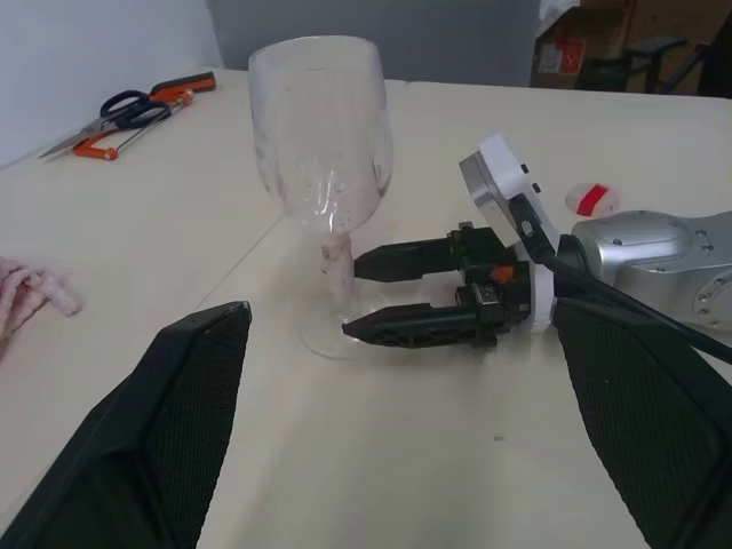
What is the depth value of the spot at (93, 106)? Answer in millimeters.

630 mm

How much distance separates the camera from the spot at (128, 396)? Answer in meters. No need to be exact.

0.06 m

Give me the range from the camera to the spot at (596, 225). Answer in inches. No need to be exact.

10 in

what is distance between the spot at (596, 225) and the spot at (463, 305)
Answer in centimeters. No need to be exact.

8 cm

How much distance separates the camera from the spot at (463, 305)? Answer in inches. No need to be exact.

10 in

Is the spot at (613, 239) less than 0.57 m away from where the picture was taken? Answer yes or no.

yes

